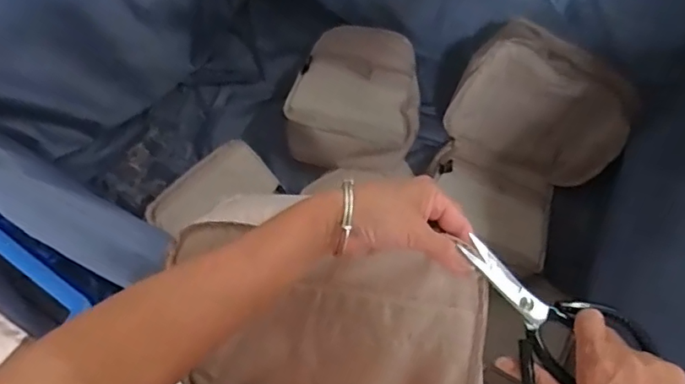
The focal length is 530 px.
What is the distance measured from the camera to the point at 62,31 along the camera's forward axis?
894 mm

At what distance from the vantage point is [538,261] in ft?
3.519

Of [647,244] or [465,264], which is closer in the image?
[465,264]

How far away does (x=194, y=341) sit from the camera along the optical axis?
0.339 m

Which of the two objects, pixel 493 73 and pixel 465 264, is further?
pixel 493 73

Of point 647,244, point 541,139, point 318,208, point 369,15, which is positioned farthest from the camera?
point 369,15

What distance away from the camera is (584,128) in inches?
44.52

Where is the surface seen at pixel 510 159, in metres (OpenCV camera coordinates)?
(0.400, -0.076, 1.261)

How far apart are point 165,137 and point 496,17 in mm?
846

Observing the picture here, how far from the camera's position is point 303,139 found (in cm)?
125.4

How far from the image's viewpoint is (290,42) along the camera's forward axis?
4.785 ft

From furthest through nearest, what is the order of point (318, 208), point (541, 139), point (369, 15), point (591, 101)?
point (369, 15), point (541, 139), point (591, 101), point (318, 208)

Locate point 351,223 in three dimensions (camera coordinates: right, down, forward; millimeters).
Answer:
(7, 23, 396)

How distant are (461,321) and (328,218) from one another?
0.145 m

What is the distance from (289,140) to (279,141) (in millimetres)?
73

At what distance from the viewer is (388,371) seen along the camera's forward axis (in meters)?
0.456

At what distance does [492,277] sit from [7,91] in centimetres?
86.0

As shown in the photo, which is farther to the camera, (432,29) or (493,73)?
(432,29)

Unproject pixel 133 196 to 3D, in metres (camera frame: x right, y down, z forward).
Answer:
(-0.523, 0.010, 1.303)

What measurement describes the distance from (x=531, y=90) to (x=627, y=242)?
0.380 meters

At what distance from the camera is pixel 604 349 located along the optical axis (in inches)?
15.12

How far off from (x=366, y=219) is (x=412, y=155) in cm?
97.8

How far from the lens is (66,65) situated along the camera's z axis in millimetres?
933
